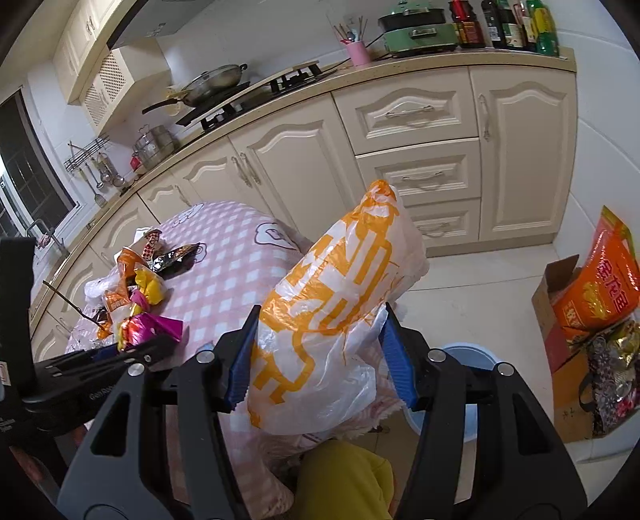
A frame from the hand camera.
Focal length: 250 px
The estimated width of the orange-and-white plastic bag near (325, 311) is 2.0 in.
The pale blue bin appears at a camera distance of 18.6 in.
